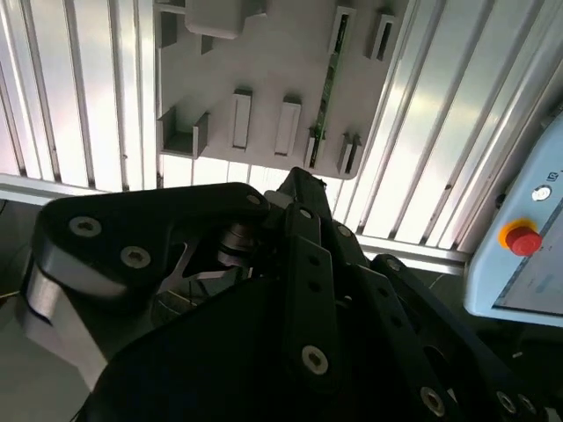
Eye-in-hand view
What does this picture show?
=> It shows a black robot gripper above a grey fixture on a ridged metal table, with part of a control device at the side.
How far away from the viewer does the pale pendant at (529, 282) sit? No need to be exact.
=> The depth is 0.40 m.
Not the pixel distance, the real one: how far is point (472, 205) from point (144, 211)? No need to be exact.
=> The distance is about 0.39 m.
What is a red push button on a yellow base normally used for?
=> Stopping a machine in an emergency.
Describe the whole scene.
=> A black gripper with visible screws reaches in from the bottom of the view toward a grey plate with upright slots and holders. The plate rests on a shiny, grooved metal surface. At the right edge is part of a pale blue device with a red button on a yellow base.
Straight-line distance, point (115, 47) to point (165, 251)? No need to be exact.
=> ~0.32 m
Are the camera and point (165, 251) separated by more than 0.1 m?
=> no
